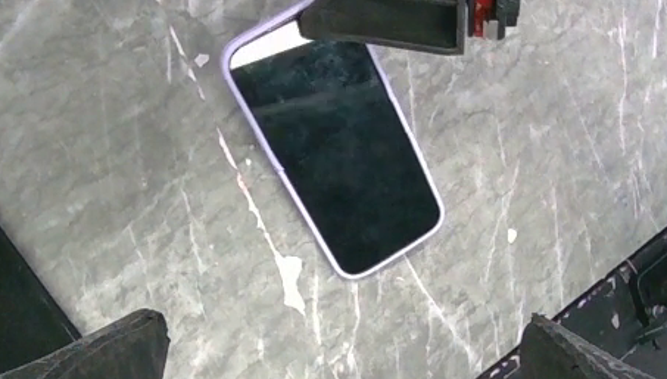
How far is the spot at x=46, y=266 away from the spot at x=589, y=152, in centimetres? 40.3 centimetres
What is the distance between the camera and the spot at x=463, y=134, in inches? 17.4 inches
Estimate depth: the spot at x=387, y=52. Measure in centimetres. 42.0 centimetres
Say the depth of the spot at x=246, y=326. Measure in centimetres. 35.0 centimetres
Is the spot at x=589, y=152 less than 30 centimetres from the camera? No
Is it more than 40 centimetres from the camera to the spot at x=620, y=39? Yes
